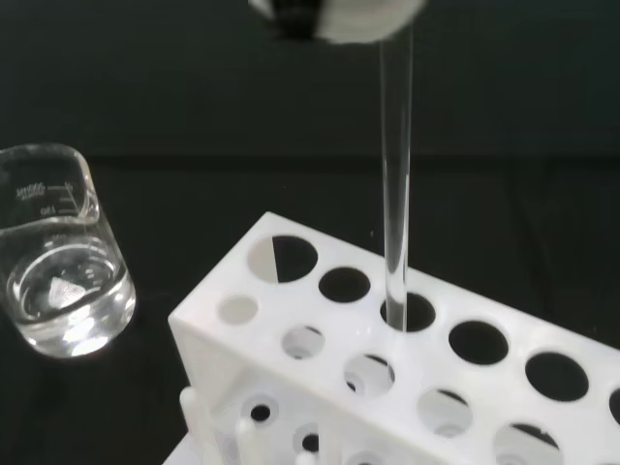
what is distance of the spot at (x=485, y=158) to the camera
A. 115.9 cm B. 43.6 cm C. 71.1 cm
B.
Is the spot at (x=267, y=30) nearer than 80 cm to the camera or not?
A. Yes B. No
A.
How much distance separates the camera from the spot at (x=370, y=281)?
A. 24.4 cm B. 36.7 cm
A.
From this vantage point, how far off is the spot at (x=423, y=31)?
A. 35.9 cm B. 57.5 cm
B.
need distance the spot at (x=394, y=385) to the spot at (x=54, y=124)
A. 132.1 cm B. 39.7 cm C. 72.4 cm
B.
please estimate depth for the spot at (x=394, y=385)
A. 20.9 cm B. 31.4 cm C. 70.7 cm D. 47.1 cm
A.
